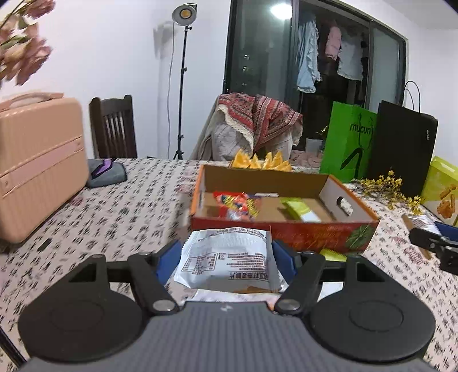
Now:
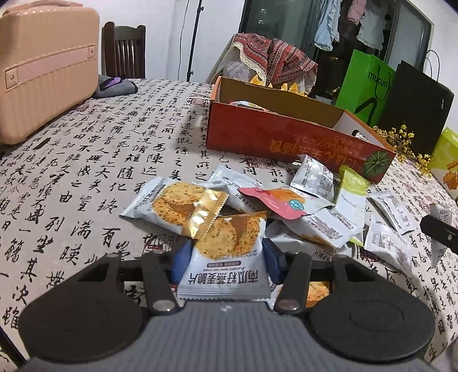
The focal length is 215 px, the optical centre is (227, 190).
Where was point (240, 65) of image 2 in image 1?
[226, 128]
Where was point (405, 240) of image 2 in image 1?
hidden
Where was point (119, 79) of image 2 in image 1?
[109, 161]
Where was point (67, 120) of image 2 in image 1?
[64, 216]
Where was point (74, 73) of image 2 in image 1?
[65, 168]
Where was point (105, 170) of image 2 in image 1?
hidden
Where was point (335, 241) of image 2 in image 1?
hidden
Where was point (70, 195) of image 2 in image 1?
hidden
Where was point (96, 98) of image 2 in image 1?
[90, 188]
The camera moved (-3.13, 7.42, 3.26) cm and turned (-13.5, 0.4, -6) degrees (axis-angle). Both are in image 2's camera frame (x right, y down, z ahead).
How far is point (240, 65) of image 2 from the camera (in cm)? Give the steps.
Match in image 1: (226, 128)
Lens distortion: too large to triangulate
Depth by eye ≈ 103.6 cm
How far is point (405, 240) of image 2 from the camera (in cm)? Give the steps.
Match in image 1: hidden, so can't triangulate
Depth by eye ≈ 20.4 cm
